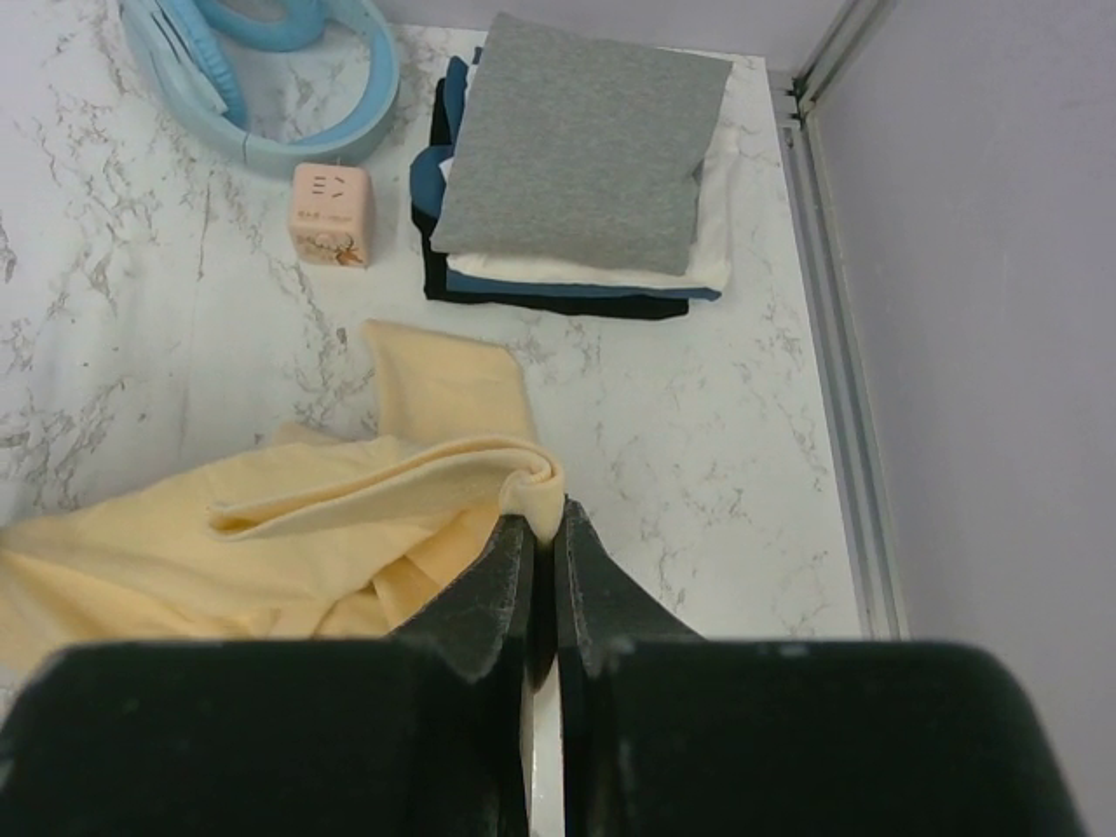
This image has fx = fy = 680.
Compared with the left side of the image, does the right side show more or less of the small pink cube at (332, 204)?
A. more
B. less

B. less

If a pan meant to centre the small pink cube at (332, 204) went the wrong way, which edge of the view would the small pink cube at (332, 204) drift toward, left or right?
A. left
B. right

A. left

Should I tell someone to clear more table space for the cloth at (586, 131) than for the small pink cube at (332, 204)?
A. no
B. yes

B. yes

